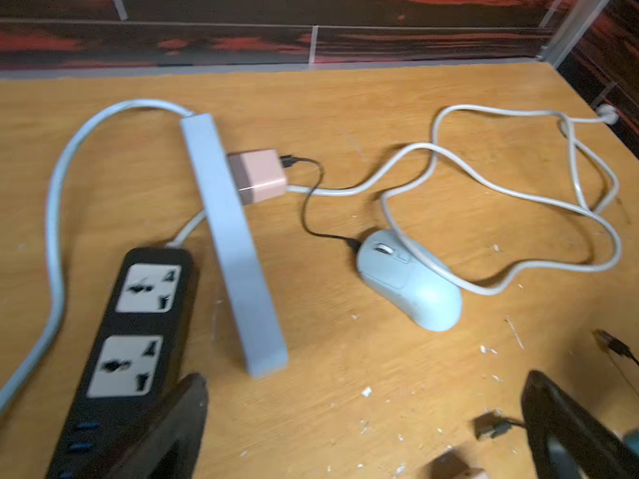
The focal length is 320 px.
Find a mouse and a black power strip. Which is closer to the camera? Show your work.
Mouse: at (408, 284), depth ≈ 27.8 cm
Black power strip: at (135, 353), depth ≈ 21.2 cm
Comparison: 21.2 < 27.8
Closer to the camera: black power strip
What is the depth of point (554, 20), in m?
0.578
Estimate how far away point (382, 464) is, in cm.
23.6
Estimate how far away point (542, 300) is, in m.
0.339
